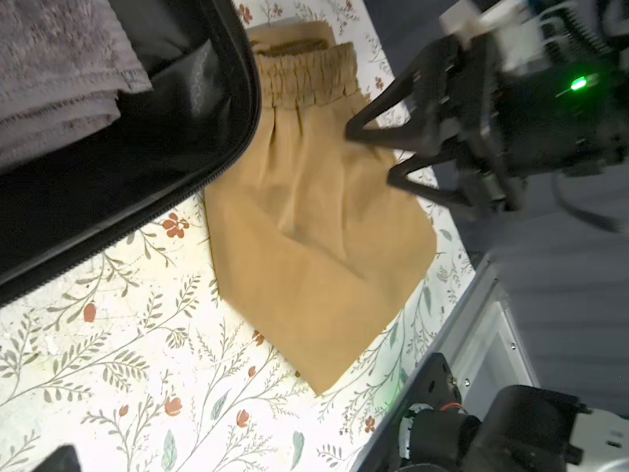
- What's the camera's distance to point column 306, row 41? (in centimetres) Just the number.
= 37.3
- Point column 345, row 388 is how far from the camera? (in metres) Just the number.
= 0.364
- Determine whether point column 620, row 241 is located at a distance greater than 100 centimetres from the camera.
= no
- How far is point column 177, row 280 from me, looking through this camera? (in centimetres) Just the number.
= 26.8
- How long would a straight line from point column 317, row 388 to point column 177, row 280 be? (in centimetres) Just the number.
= 14.2
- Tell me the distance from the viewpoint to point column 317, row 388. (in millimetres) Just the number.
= 320
